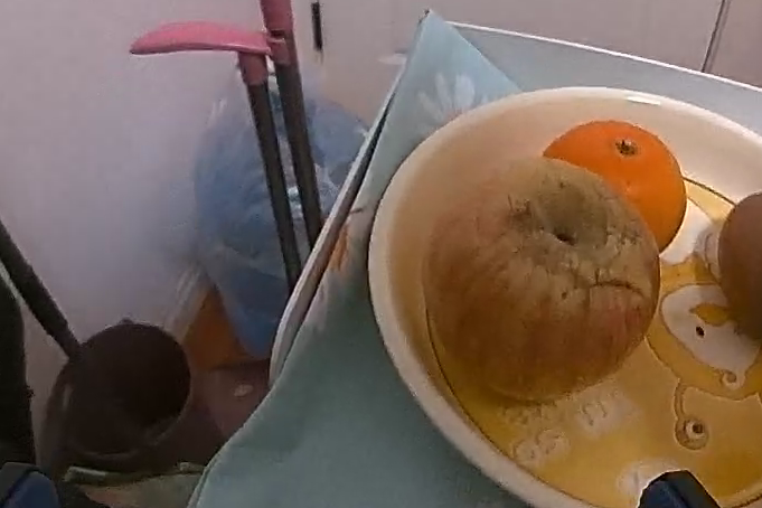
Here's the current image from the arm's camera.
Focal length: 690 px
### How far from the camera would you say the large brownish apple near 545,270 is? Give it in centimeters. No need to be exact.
The distance from the camera to the large brownish apple near 545,270 is 17 centimeters.

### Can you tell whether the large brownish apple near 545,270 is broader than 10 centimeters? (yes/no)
No

